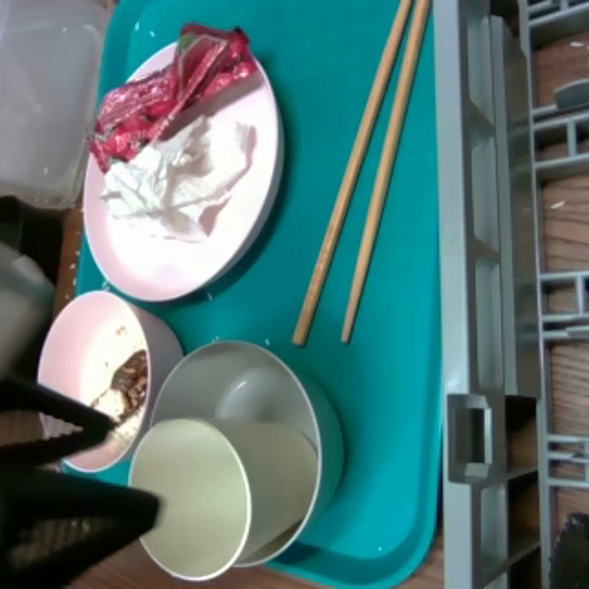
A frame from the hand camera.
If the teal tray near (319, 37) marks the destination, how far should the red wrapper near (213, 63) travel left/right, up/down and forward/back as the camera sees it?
0.067 m to the right, 0.013 m up and 0.006 m back

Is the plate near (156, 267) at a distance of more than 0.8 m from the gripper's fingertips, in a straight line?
no

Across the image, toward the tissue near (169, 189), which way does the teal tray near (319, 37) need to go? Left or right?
left

